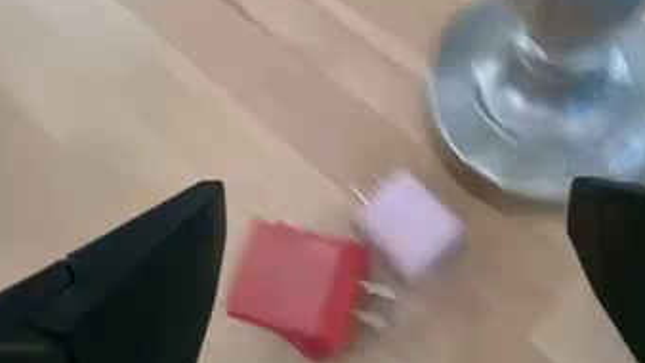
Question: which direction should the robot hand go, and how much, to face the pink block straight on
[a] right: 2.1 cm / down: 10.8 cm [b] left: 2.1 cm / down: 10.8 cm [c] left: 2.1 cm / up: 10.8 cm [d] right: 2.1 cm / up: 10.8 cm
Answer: a

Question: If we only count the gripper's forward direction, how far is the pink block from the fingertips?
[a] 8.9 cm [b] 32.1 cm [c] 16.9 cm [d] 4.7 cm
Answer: c

